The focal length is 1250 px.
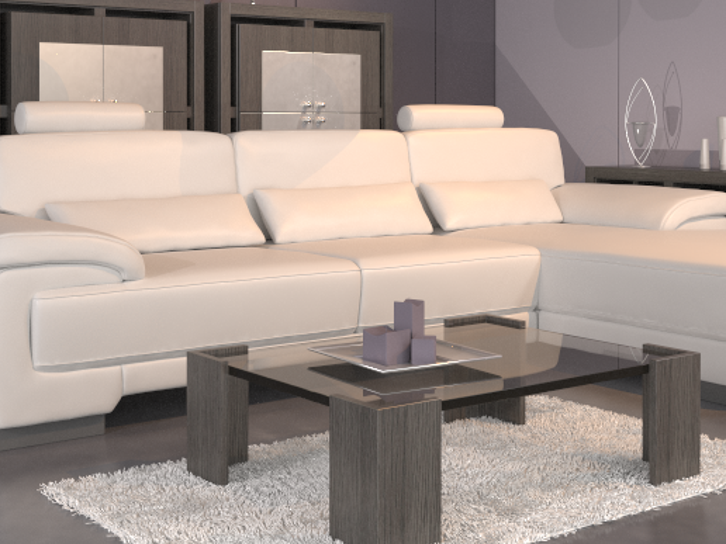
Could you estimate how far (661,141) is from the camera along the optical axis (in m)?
6.64

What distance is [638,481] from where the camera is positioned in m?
2.78

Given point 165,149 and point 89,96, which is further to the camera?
point 89,96

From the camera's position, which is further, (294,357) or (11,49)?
(11,49)

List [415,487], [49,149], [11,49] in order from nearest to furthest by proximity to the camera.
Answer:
[415,487]
[49,149]
[11,49]

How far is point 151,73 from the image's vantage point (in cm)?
578

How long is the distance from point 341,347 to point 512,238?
1535 mm

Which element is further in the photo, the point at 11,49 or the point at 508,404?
the point at 11,49

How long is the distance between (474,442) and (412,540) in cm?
78

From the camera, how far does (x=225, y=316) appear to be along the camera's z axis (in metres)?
3.34

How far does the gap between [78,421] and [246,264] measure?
2.00 ft

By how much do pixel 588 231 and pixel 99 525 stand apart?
2.33 m

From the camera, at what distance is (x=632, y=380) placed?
3884 millimetres

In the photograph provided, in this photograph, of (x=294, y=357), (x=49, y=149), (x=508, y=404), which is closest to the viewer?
(x=294, y=357)

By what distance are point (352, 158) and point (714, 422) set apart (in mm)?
1614

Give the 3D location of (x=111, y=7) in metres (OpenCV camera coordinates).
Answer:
(-1.16, -1.22, 5.66)

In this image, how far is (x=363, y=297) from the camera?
142 inches

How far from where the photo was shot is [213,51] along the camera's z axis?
6.06m

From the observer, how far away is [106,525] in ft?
8.25

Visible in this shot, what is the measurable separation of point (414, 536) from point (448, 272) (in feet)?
5.02

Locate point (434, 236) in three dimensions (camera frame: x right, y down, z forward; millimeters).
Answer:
(242, -122, 4264)

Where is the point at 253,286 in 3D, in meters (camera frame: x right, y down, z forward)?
(-0.29, 0.04, 3.38)

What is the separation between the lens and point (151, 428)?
130 inches
